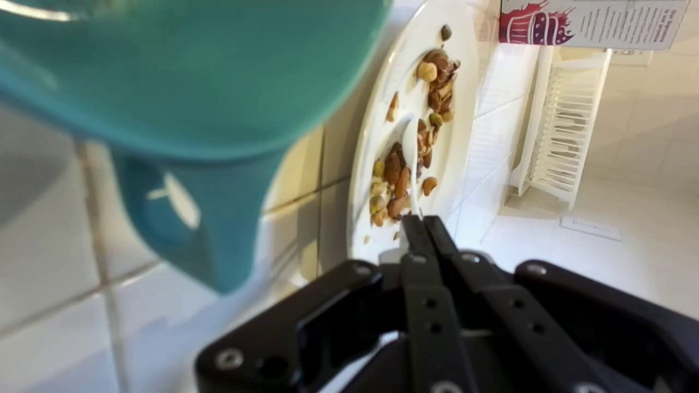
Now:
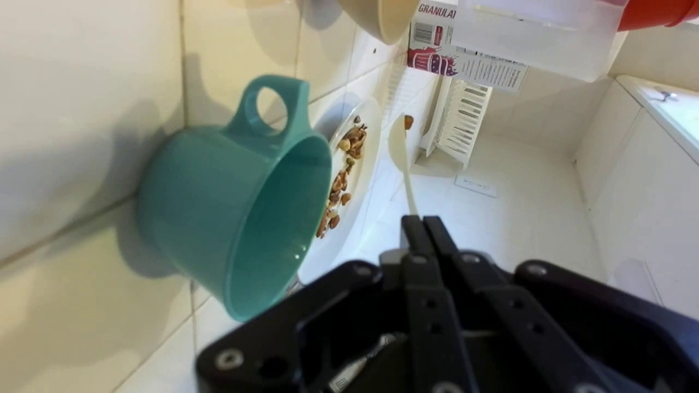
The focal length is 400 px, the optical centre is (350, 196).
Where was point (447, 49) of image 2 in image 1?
[557, 2]
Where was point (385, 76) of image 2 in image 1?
[476, 29]
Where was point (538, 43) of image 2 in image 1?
out of view
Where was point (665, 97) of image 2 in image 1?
out of view
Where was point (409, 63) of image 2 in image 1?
[502, 36]
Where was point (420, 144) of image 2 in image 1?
[510, 181]
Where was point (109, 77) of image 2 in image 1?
out of view
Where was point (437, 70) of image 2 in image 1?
[541, 38]
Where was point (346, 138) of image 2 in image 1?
[430, 63]
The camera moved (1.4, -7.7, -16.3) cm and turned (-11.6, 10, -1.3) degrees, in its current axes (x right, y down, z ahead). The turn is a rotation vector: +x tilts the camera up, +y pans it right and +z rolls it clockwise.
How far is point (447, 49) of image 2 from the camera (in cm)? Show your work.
Match in image 1: (557, 2)
Lens distortion: small
Without the rotation = (557, 2) rotated by (11.6, -10, 1.3) degrees = (500, -85)
Shift in y = -85 - 49 = -134 px
Pixels from centre = -85 - 196 = -281 px
Depth = (focal length * move down - pixels from centre * move ahead) / shift = (400 * (-7.7) - (-281) * (-16.3)) / (-134) = (-3080 - 4580.3) / (-134) = -7660.3 / (-134) = 57.2 cm
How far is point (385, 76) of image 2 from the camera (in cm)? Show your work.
Match in image 1: (476, 29)
Lens distortion: small
Without the rotation = (476, 29) rotated by (11.6, -10, 1.3) degrees = (417, -64)
Shift in y = -64 - 76 = -140 px
Pixels from centre = -64 - 196 = -260 px
Depth = (focal length * move down - pixels from centre * move ahead) / shift = (400 * (-7.7) - (-260) * (-16.3)) / (-140) = (-3080 - 4238) / (-140) = -7318 / (-140) = 52.3 cm
